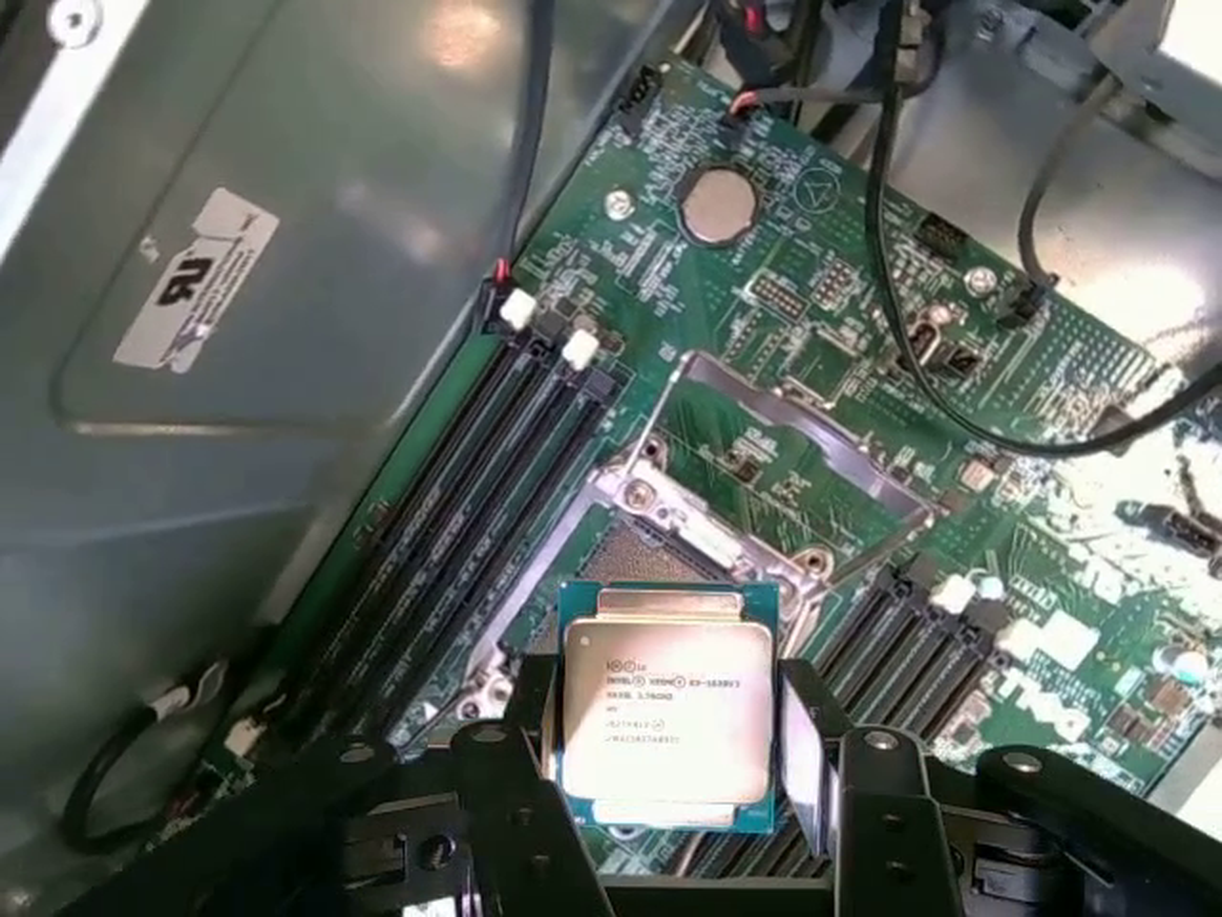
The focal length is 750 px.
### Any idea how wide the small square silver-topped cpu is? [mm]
39 millimeters.

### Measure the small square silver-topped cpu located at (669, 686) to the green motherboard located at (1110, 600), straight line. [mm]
141 millimeters.

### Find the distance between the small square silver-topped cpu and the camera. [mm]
140 millimeters.

